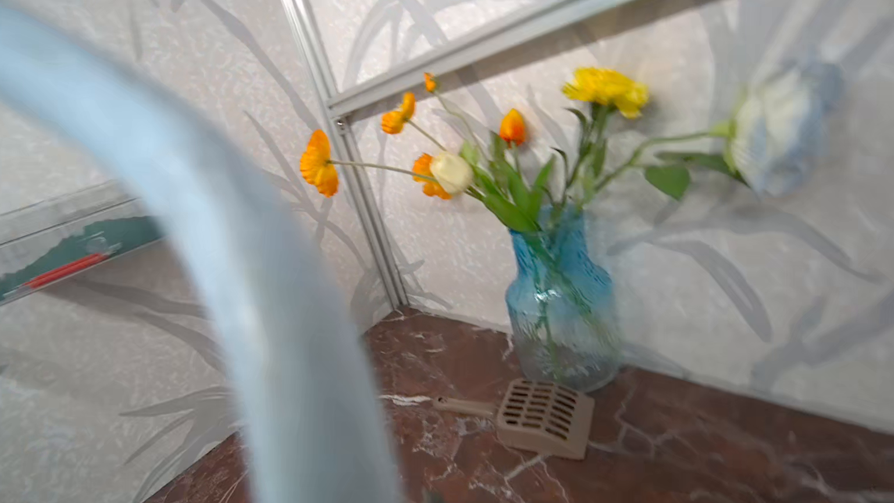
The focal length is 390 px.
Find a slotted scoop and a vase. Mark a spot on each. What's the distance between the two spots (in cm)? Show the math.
Slotted scoop: at (541, 416), depth: about 43.8 cm
Vase: at (560, 290), depth: about 44.9 cm
Difference in the image plane: about 13.4 cm
Depth difference = 44.9 - 43.8 = 1.1 cm
Total distance = sqrt(difference in the image plane^2 + depth difference^2) = sqrt(13.4^2 + 1.1^2) = 13.4 cm
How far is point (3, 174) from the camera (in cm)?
48.4
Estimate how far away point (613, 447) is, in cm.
40.4
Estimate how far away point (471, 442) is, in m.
0.470
